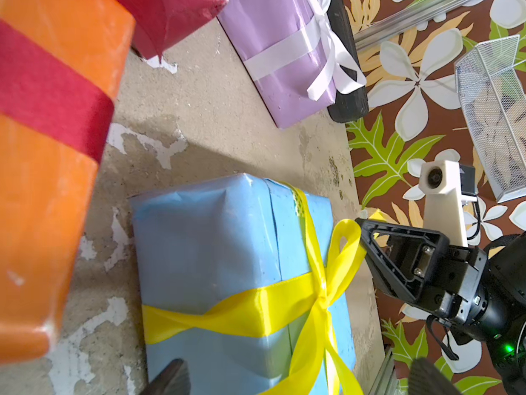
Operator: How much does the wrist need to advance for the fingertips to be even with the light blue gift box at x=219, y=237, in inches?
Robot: 1.9 in
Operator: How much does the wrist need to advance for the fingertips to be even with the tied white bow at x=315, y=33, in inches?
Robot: 11.3 in
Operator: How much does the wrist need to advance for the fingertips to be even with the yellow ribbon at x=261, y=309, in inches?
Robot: 1.3 in
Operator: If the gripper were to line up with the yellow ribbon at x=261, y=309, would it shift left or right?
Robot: Left
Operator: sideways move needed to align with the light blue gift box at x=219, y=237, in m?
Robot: 0.039 m left
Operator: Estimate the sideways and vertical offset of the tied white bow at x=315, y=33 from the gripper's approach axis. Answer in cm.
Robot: 1.3 cm right; 11.0 cm up
